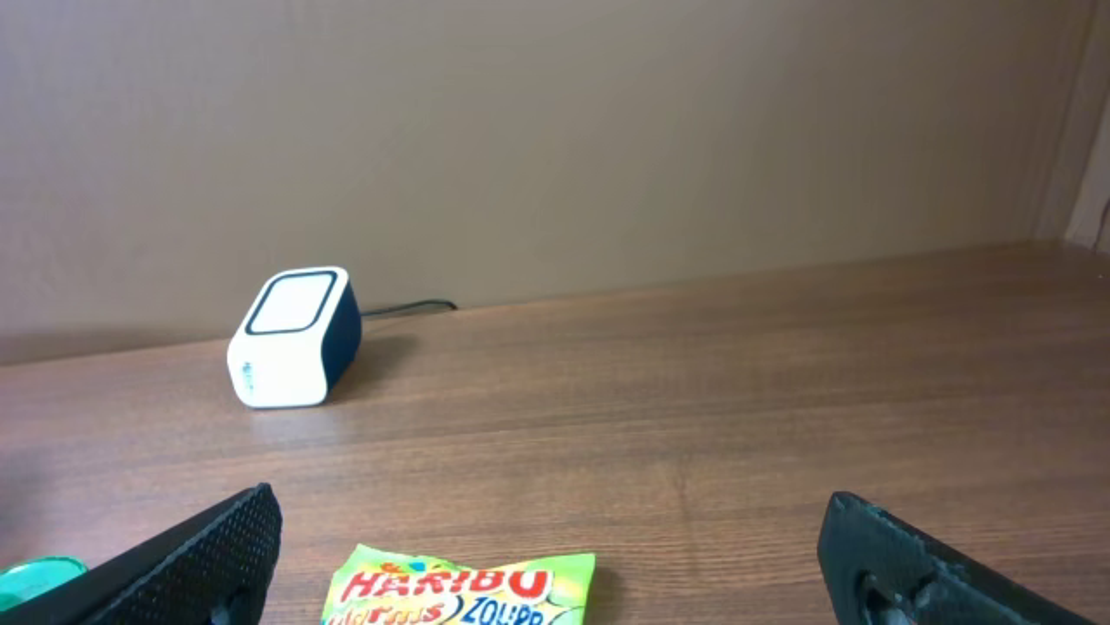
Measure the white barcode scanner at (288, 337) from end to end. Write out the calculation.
Actual size ≈ 10.9 cm
Endpoints: (235, 337), (359, 337)
Size in pixels = 359 - 235 = 124 px
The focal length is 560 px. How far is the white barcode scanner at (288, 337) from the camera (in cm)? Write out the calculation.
Distance = focal length * actual size / size in pixels = 560 * 10.9 / 124 = 49.2 cm
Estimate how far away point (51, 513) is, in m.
0.407
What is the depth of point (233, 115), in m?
0.560
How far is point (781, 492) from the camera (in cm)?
33.5
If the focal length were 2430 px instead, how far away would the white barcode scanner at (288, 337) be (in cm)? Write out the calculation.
Distance = focal length * actual size / size in pixels = 2430 * 10.9 / 124 = 213.6 cm
